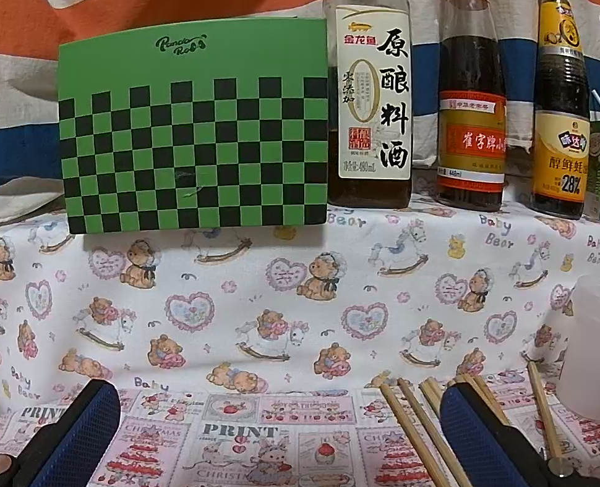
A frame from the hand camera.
1. Tell me if the spot at (x=179, y=220) is farther away than the spot at (x=488, y=306).
Nope
2. From the spot at (x=158, y=70), how far is the spot at (x=164, y=240) (cm)?
12
3. Quick one: the spot at (x=164, y=240) or the spot at (x=130, y=112), which is farther out from the camera?
spot at (x=164, y=240)
